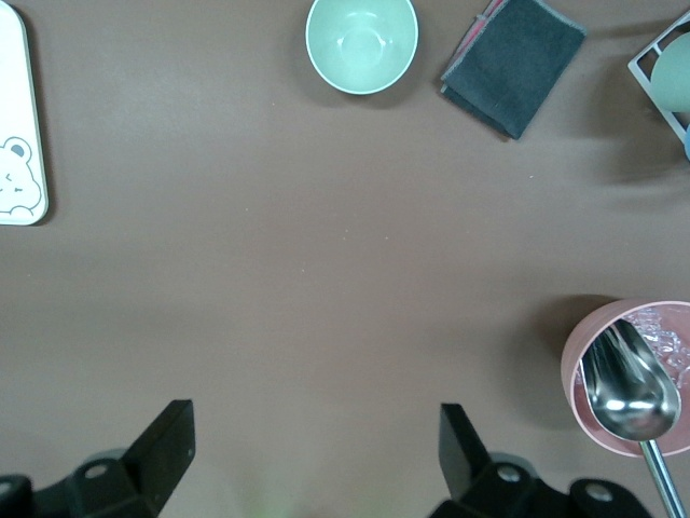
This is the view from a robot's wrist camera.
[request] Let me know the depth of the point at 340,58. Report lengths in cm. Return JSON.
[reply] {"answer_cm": 48.6}
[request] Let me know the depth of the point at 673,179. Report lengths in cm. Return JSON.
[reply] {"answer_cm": 51.6}
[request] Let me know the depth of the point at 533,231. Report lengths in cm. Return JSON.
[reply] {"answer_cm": 53.5}
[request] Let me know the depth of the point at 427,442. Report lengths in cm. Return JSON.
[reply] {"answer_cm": 60.3}
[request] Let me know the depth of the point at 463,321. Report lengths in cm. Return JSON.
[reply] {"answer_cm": 56.3}
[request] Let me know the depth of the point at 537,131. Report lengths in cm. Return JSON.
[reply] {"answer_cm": 50.9}
